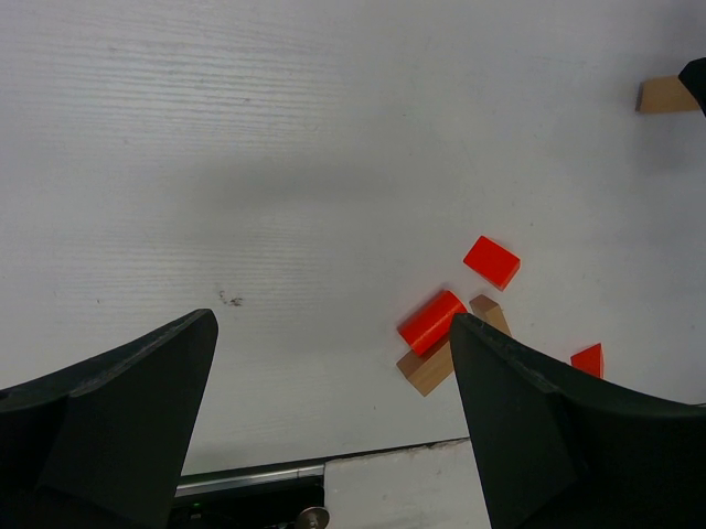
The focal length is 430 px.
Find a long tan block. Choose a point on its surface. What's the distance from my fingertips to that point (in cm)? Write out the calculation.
Where the fingertips would meet: at (332, 320), depth ≈ 14.9 cm
Long tan block: at (663, 94), depth ≈ 31.6 cm
Forward = object depth − fingertip depth = 31.6 − 14.9 = 16.7 cm
Right of the fingertips ≈ 23.9 cm
Down from the fingertips ≈ -14.8 cm
Straight-line distance = √(forward² + right² + down²) = √(16.7² + 23.9² + (-14.8)²) = 32.7 cm
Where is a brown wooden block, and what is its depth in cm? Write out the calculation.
Location: (483, 308)
Edge pixels: (471, 299), (506, 323)
Size in pixels = √((506 − 471)² + (323 − 299)²) = 42 px
Actual size ≈ 3.1 cm
Distance = focal length × actual size ÷ size in pixels = 430 × 3.1 ÷ 42 = 31.7 cm
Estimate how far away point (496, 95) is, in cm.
30.1
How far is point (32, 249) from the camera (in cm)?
25.2
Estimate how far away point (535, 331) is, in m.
0.37
